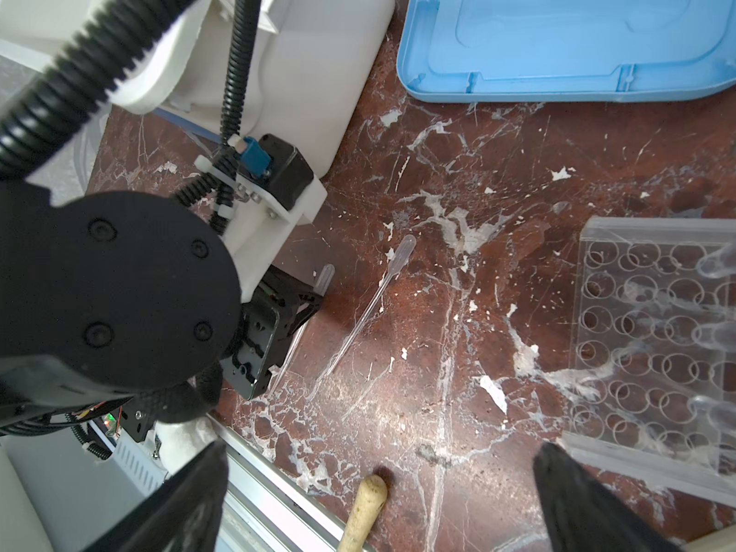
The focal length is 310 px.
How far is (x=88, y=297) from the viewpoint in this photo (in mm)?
84

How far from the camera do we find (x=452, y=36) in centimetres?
27.1

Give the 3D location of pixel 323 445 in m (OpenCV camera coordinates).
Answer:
(-0.040, 0.146, 0.287)

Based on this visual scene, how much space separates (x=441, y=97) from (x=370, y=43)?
3.38 inches

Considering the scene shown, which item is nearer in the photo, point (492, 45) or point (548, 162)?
point (548, 162)

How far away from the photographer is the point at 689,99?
19.2 centimetres

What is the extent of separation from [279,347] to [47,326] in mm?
129

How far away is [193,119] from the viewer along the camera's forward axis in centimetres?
19.5

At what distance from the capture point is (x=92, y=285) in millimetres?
85

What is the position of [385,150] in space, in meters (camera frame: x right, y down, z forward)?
(0.017, -0.111, 0.295)

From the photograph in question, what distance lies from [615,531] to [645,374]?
0.584 feet

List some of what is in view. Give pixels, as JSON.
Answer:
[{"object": "clear tube rack", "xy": [640, 335]}]

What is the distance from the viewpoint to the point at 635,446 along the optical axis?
186 mm

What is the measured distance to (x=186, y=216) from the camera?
0.111m

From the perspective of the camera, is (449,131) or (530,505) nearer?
(530,505)

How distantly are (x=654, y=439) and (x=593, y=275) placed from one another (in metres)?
0.098

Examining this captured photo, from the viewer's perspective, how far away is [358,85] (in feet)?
0.969

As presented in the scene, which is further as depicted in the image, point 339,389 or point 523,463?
point 339,389
